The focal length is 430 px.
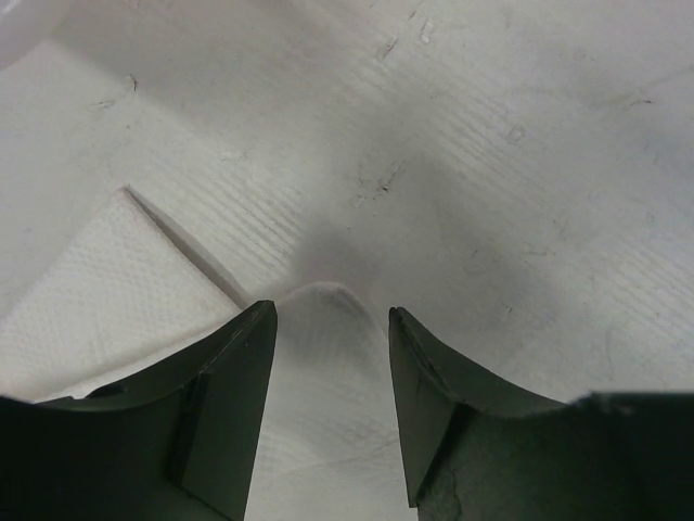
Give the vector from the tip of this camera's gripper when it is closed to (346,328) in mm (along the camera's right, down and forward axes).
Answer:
(6, 9, 26)

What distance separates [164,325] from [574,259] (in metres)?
0.17

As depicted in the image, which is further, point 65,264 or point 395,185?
point 65,264

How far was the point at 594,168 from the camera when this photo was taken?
0.14m

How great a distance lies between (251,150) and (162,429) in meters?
0.12

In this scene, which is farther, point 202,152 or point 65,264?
point 65,264

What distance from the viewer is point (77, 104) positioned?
0.517 ft

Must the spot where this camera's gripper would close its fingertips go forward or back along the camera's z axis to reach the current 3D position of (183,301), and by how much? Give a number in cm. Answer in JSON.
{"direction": "forward", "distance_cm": 3.0}

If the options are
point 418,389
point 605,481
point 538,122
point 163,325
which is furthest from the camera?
point 163,325

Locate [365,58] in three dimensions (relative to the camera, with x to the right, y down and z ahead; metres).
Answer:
(0.007, -0.069, 0.142)

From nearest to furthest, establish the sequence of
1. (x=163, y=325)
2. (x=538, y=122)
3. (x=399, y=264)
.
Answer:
(x=538, y=122) → (x=399, y=264) → (x=163, y=325)

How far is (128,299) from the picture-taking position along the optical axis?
18.2cm

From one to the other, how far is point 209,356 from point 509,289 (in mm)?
115

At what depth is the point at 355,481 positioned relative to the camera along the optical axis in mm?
201

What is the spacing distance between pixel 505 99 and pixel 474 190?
3.1 centimetres

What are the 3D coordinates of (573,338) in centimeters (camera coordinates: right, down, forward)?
(8.9, 2.8, 16.6)

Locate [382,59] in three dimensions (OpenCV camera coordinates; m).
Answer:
(0.013, -0.069, 0.142)

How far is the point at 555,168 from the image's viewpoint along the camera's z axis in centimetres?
14.7

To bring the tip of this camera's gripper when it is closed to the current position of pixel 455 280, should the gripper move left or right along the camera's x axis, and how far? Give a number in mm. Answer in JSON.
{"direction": "right", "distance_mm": 48}

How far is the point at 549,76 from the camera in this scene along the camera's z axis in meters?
0.14

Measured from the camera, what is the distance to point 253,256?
0.17 metres

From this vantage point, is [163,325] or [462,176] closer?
[462,176]

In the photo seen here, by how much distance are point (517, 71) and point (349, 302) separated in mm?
101

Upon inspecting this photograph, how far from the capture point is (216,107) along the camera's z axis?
152 mm

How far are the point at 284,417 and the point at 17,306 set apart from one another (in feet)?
0.43

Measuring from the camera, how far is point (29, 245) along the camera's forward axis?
17.9 centimetres

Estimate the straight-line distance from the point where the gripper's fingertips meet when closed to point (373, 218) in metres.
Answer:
0.04
